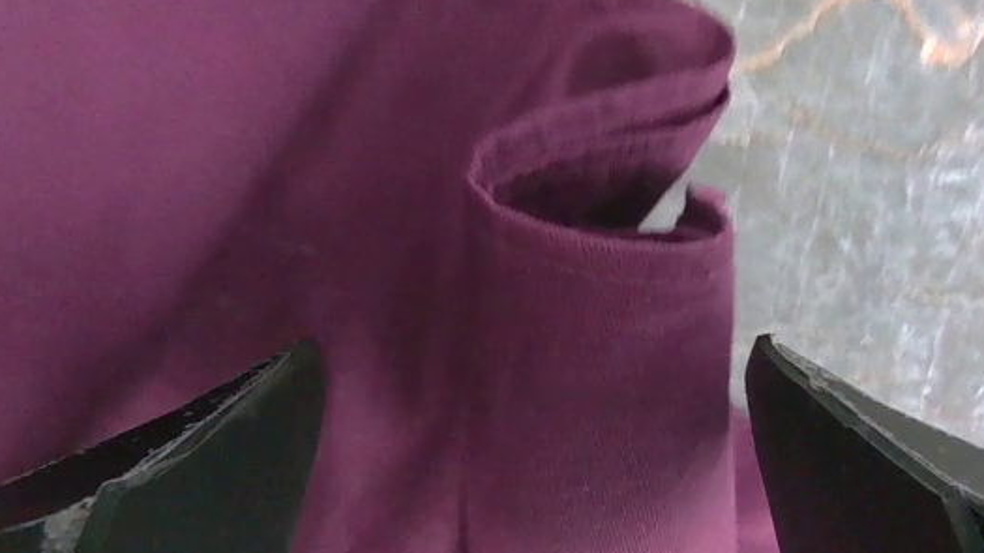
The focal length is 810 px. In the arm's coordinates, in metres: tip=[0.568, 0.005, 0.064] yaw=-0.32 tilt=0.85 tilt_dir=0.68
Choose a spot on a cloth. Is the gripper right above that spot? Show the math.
Cloth: pixel (210, 102)
Spot straight below the gripper: (532, 360)
Error right in the image ≈ -0.045 m
Error up in the image ≈ 0.046 m
Image right, in the arm's axes = (cos(yaw), sin(yaw)) = (cos(-0.32), sin(-0.32)) = (0.949, -0.315)
Image up, in the arm's axes = (-sin(yaw), cos(yaw)) = (0.315, 0.949)
Move = error right × image right + error up × image up = -0.045 × (0.949, -0.315) + 0.046 × (0.315, 0.949) = (-0.028, 0.058) m
Target = tip + move = (0.568, 0.005) + (-0.028, 0.058) = (0.540, 0.063) m
Length of the move = √((-0.028)² + 0.058²) = 0.064 m
Lined up (within 0.02 m)? 0.064 ≥ 0.02, so no
